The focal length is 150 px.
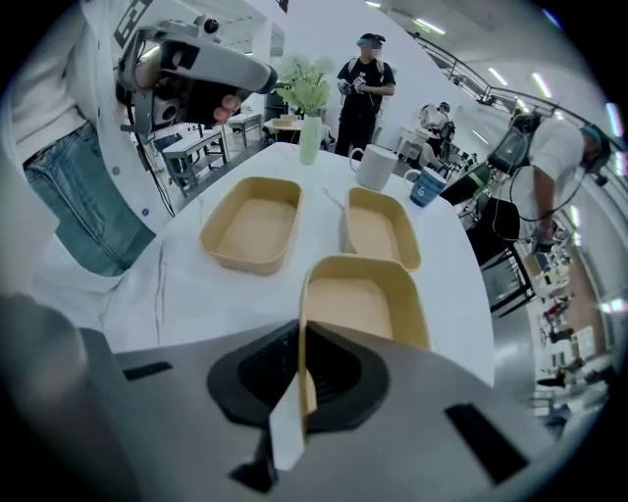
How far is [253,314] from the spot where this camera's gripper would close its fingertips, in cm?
8.2

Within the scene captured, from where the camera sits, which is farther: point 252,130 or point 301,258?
point 252,130

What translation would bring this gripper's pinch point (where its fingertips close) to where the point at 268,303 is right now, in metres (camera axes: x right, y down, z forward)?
(-0.040, 0.014, 0.065)

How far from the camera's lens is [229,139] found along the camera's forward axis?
2.24 m

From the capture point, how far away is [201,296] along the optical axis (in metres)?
0.16

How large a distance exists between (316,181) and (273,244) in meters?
0.21

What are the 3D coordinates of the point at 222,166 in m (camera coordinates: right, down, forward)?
(-1.275, -1.258, 1.887)

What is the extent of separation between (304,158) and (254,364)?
0.44 meters

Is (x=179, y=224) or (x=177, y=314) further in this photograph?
(x=179, y=224)

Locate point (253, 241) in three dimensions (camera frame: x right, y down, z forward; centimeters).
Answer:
(-8.1, -1.1, 21.9)

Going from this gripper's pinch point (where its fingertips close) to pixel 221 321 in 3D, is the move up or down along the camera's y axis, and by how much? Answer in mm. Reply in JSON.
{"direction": "down", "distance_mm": 33}

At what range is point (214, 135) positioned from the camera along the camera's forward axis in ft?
4.72

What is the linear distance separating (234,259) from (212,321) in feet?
0.27

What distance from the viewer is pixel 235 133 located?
215.9cm

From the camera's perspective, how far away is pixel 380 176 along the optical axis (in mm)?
313

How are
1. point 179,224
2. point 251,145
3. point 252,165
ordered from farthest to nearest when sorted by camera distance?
point 251,145
point 252,165
point 179,224

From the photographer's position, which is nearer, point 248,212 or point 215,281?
point 215,281

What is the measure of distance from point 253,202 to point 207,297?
0.19 metres

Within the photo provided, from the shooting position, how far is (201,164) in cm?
159.4

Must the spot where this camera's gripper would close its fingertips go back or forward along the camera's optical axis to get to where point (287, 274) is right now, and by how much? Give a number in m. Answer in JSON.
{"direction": "forward", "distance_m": 0.090}

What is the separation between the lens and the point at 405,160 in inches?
114.92

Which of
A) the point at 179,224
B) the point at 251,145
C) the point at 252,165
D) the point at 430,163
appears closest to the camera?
the point at 179,224

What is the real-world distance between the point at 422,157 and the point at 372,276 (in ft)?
7.06

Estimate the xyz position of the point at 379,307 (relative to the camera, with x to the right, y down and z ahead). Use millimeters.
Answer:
(84, 68, 154)

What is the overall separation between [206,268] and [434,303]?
0.35m

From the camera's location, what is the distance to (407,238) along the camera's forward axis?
8.63 inches

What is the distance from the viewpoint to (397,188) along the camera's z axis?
0.38 metres
